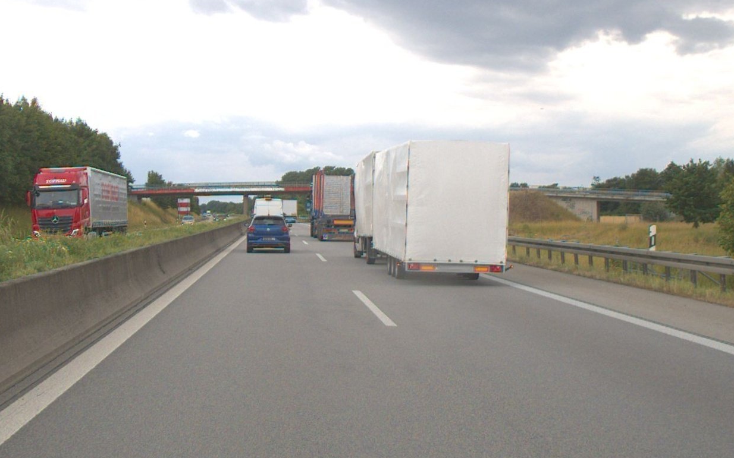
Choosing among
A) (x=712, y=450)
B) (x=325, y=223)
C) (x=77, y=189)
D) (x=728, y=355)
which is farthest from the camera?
(x=325, y=223)

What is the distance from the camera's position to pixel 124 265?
1564cm

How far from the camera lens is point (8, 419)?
22.9 ft

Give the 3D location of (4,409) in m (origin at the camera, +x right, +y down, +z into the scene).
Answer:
(-2.79, 1.33, 7.25)

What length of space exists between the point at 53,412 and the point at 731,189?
37.1 m

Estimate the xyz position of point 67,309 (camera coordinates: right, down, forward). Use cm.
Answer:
(-357, 92, 1127)

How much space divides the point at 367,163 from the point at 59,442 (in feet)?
79.1

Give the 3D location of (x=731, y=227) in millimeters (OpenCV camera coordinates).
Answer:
(14643, -82, 39722)

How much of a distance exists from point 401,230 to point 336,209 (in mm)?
40553

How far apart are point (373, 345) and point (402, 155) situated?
1128cm

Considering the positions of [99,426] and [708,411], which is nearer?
[99,426]

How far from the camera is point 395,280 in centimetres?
2199

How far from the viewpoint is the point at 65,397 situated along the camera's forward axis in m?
7.80

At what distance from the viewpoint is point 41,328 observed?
9.87 meters

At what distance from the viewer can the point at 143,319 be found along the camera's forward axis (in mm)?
13431

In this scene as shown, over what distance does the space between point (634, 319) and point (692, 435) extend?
7534mm

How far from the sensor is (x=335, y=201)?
6262cm

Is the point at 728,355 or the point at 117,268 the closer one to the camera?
the point at 728,355

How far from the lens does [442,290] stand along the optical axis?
1934 centimetres

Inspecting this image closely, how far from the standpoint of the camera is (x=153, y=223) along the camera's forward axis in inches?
1117

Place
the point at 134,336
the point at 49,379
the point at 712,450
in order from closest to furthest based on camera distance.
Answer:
1. the point at 712,450
2. the point at 49,379
3. the point at 134,336

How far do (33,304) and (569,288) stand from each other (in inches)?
500

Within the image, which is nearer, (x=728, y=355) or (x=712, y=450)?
(x=712, y=450)
